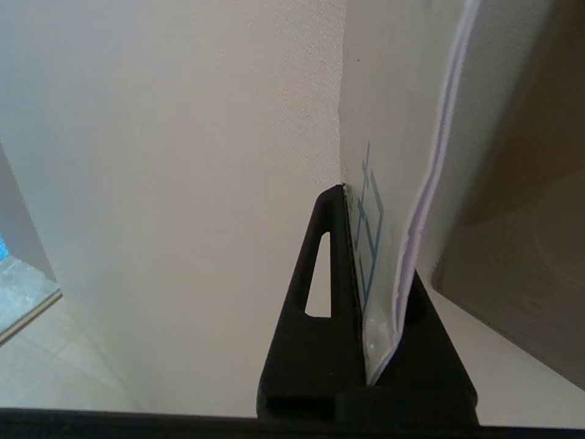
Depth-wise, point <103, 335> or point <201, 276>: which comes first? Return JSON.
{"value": "point <201, 276>"}
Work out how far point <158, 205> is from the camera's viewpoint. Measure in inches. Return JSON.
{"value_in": 14.1}
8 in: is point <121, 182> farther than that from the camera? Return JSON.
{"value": true}
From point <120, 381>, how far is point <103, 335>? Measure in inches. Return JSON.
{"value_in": 6.6}
